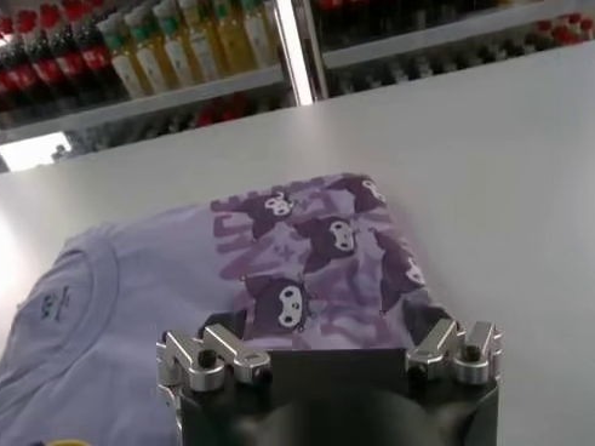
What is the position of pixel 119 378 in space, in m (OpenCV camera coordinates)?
(-0.106, 0.093, 0.243)

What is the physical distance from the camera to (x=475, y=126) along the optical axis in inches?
15.63

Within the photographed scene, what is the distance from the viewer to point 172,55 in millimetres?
1031

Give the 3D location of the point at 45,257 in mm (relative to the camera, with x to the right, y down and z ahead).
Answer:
(-250, 34, 409)

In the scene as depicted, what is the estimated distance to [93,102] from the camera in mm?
1130

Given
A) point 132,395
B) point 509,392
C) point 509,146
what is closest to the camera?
point 509,392

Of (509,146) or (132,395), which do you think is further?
(509,146)

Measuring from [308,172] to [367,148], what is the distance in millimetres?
69

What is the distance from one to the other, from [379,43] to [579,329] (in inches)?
35.29

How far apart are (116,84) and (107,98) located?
0.178 ft

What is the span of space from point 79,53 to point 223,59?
37.1 cm

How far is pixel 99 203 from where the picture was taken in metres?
0.476

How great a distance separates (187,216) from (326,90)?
769mm

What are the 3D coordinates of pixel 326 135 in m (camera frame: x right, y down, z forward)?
(0.034, -0.101, 0.464)

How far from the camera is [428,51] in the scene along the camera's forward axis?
3.819 ft

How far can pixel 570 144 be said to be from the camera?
335mm

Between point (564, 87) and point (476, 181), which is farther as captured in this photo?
point (564, 87)

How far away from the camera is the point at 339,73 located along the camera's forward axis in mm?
1173

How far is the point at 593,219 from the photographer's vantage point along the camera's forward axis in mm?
263

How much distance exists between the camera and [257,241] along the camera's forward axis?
29.8 centimetres

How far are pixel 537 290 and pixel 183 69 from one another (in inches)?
40.29

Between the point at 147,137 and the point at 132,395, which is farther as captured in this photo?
the point at 147,137

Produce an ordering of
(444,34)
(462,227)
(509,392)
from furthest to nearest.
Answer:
1. (444,34)
2. (462,227)
3. (509,392)
